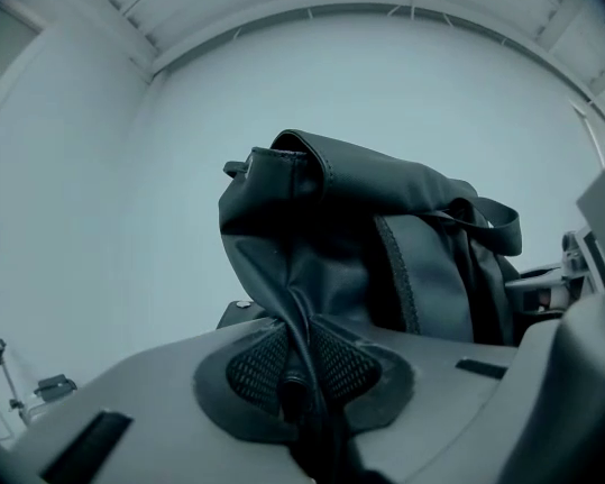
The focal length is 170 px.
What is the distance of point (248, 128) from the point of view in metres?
0.61

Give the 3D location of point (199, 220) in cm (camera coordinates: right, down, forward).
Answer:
(-42.6, -8.6, 62.8)

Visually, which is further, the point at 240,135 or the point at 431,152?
the point at 240,135

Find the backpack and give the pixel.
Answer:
(375, 249)

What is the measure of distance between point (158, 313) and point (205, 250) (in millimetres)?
452

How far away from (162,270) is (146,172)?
1.919 feet

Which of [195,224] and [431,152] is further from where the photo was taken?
[195,224]

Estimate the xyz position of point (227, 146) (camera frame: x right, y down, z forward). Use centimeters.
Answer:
(-31.9, -40.6, 62.1)

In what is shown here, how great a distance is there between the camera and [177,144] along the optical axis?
0.69 metres

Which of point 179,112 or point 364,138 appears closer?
point 364,138

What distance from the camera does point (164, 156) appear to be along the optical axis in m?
0.70

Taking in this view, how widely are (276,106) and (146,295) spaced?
1108 mm

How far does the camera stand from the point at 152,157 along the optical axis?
72.0 centimetres

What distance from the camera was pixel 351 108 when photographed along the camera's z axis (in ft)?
1.77

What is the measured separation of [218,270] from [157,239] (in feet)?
1.30

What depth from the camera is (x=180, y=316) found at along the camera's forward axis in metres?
0.62

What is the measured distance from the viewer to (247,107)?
617 mm

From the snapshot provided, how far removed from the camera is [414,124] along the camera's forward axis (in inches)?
19.57
